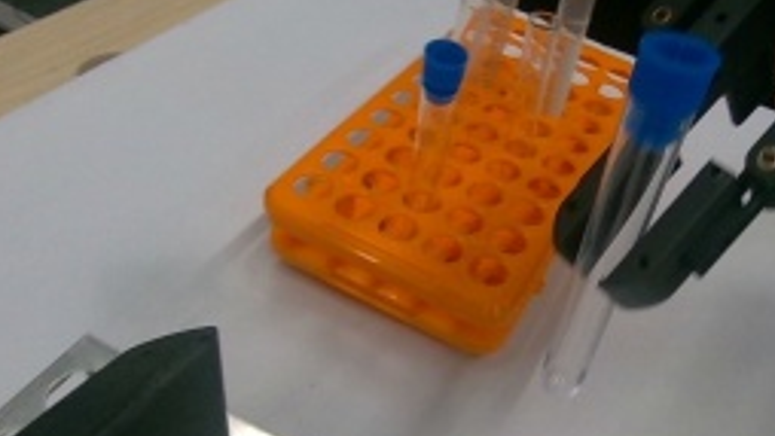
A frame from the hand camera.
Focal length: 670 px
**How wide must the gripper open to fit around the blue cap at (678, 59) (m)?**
0.014 meters

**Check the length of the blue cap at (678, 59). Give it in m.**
0.023 meters

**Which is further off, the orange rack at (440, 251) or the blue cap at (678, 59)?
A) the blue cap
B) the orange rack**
B

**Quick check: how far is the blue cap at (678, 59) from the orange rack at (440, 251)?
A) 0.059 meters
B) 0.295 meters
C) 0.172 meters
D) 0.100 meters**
C

